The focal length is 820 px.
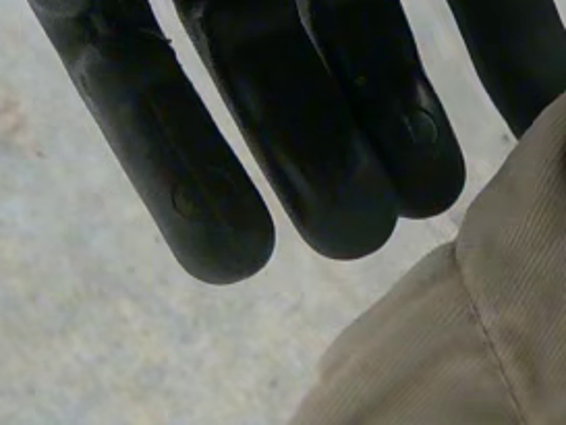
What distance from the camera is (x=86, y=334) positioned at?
72.0 cm

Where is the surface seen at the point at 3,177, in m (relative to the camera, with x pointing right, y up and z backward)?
(-0.225, 0.027, -0.725)

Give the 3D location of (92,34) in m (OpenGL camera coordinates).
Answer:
(-0.028, 0.027, -0.133)

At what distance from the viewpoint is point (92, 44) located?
0.133 meters

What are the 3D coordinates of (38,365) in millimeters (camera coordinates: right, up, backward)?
(-199, -129, -716)

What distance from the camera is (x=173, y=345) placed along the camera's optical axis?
72.3 cm

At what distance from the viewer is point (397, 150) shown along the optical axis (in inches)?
5.37

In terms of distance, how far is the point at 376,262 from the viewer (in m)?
0.739

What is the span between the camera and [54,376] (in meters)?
0.716

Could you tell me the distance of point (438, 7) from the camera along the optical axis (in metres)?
0.761

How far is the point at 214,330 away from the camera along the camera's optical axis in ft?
2.382

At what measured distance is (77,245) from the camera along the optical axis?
72.5cm
